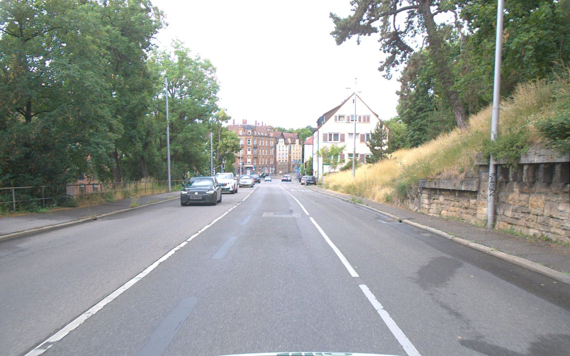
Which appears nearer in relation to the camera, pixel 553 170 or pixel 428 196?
pixel 553 170

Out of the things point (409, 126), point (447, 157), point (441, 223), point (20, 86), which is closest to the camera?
point (441, 223)

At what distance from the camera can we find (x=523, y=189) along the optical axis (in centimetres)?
1196

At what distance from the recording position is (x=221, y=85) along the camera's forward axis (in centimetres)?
5366

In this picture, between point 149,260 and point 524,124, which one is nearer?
point 149,260

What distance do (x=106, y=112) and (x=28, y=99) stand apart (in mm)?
6153

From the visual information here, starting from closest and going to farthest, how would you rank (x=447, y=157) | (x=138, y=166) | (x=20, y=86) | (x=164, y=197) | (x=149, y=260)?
(x=149, y=260)
(x=447, y=157)
(x=20, y=86)
(x=164, y=197)
(x=138, y=166)

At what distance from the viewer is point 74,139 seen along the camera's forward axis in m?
20.5

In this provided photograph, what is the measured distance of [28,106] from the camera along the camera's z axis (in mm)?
21060

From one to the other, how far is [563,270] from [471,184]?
22.1ft

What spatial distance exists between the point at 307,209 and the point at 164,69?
32.3m

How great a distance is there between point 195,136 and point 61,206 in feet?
98.1

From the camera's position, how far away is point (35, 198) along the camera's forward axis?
59.9 feet

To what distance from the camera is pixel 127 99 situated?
27.5 metres

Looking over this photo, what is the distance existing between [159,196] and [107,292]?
26.3 meters

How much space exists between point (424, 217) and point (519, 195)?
509 cm

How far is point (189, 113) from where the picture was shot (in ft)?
165

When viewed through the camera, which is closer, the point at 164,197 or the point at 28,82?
the point at 28,82

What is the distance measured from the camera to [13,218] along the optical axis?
1520 cm

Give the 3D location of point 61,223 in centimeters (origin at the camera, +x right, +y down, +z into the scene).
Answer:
(-712, 143, 1492)

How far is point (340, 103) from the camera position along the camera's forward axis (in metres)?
75.0

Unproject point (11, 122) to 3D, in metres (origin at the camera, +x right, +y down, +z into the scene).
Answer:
(-9.86, -1.79, 16.97)

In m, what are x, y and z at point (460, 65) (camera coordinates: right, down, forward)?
(8.22, -5.02, 22.98)
